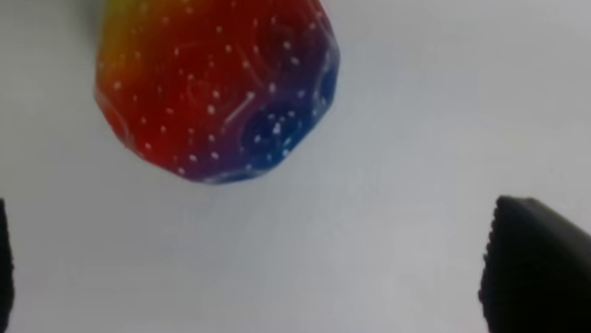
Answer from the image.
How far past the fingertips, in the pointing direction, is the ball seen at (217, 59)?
The ball seen at (217, 59): 5 cm.
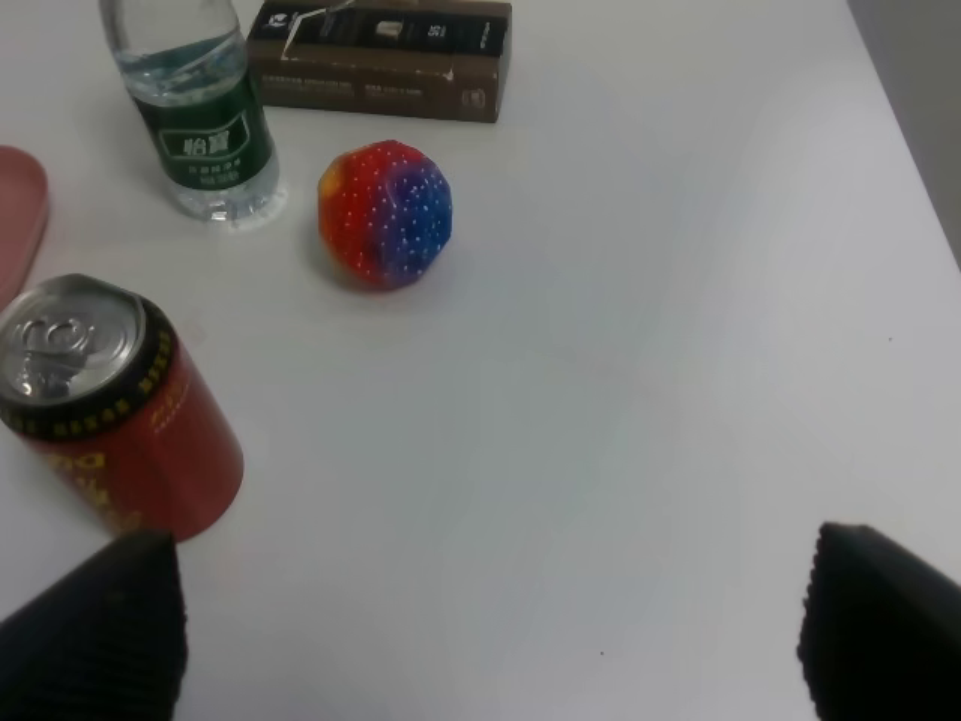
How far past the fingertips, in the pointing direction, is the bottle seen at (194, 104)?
The bottle seen at (194, 104): 35 cm.
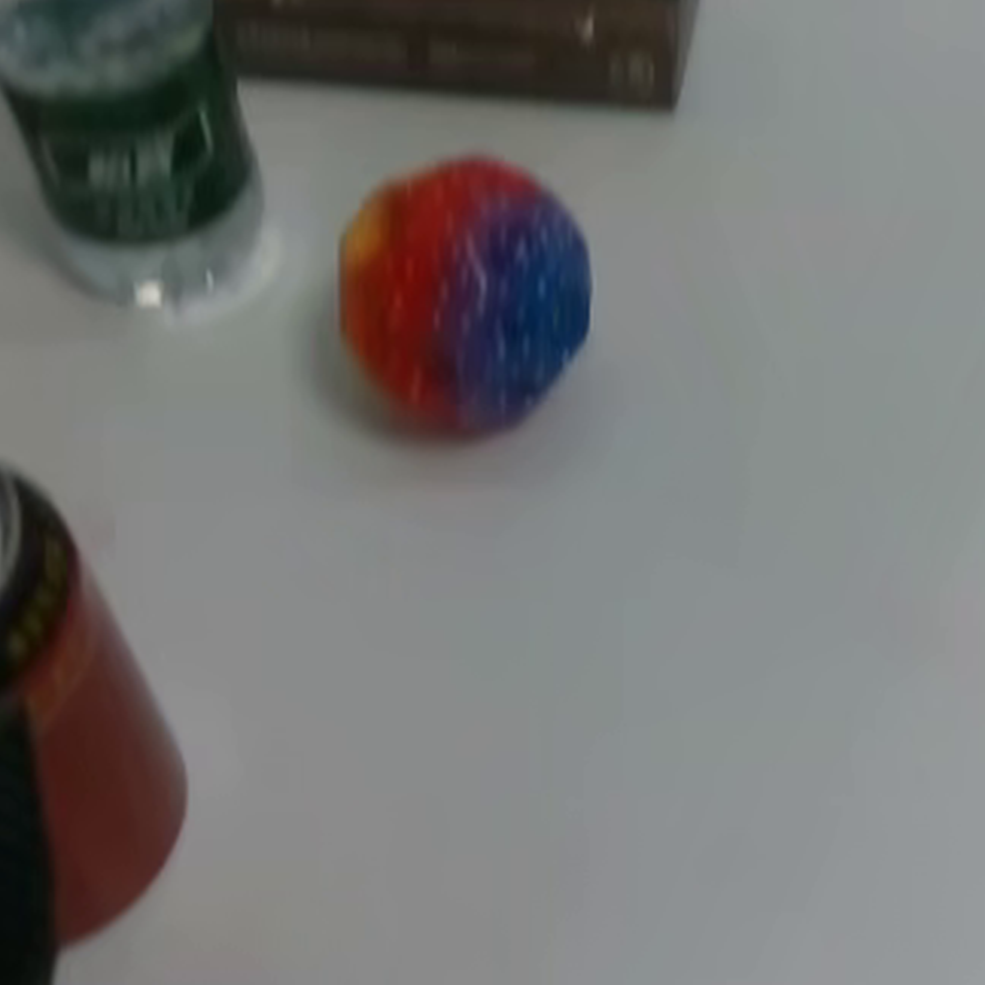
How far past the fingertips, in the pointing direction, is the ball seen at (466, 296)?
The ball seen at (466, 296): 33 cm.
